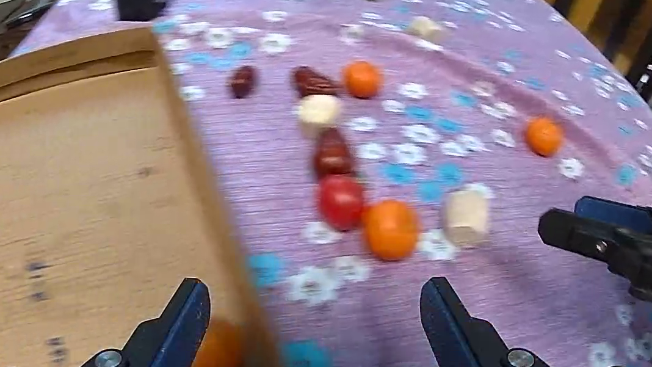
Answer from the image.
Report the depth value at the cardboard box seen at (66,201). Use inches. 7.8 inches
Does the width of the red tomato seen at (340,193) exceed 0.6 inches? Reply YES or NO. YES
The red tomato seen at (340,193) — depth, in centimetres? 20.8 centimetres
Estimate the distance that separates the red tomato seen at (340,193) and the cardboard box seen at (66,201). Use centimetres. 17.0 centimetres
